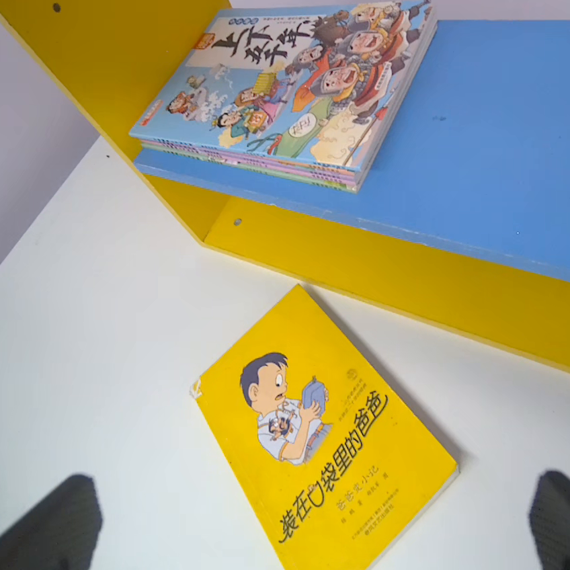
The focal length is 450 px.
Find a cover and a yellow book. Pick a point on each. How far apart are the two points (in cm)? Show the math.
Cover: at (288, 86), depth ≈ 37.6 cm
Yellow book: at (337, 464), depth ≈ 36.4 cm
Gap in the image plane ≈ 28.9 cm
Depth gap = 37.6 − 36.4 = 1.2 cm
Total distance = √(gap in the image plane² + depth gap²) = √(28.9² + 1.2²) = 28.9 cm
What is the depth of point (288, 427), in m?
0.391
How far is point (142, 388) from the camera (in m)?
0.469
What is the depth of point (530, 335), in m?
0.370
